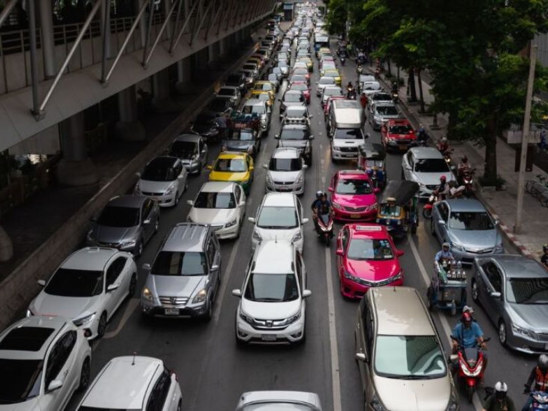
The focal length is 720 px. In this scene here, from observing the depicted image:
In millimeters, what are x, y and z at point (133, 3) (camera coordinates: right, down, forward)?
(-6654, -9588, 34380)

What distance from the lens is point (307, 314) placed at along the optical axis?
57.7 feet

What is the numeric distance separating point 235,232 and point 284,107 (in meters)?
22.4

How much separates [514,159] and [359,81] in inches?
1045

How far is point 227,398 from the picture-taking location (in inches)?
540

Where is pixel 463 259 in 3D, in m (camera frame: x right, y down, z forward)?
(5.40, 1.53, 20.40)

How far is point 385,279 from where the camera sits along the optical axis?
17.7m

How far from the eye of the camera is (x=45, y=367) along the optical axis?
1242cm

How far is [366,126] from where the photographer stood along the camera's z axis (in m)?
43.9

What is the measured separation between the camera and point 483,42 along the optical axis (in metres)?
27.5

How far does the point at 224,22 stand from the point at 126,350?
3868 centimetres

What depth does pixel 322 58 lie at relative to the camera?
260 ft

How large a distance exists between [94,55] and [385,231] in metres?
11.1

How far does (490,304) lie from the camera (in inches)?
661

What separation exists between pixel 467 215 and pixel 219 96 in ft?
83.0

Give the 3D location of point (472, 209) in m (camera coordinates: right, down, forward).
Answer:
(5.99, 0.13, 21.60)

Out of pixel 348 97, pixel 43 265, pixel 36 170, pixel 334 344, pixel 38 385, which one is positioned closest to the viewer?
pixel 38 385

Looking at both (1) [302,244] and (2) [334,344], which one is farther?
(1) [302,244]

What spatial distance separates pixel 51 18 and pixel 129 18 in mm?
10363

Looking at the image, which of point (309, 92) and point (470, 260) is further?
point (309, 92)

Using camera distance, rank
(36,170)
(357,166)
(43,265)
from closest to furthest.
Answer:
1. (43,265)
2. (36,170)
3. (357,166)

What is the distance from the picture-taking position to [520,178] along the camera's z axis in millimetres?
22918

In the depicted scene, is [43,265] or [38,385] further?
[43,265]
